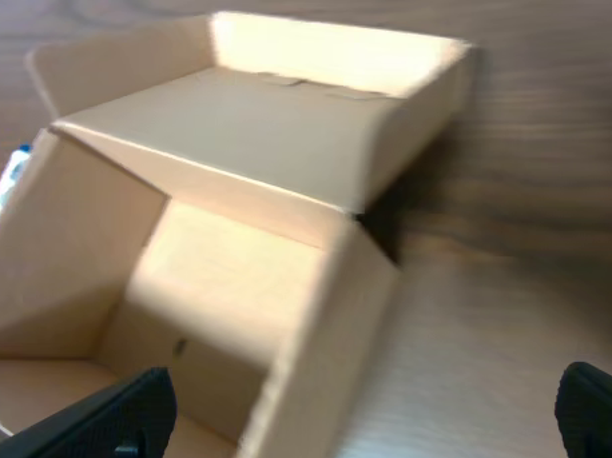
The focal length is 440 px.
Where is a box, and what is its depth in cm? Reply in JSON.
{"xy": [179, 254], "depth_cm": 30.2}
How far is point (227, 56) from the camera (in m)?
0.310
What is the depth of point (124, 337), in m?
0.296
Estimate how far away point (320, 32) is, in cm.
27.6
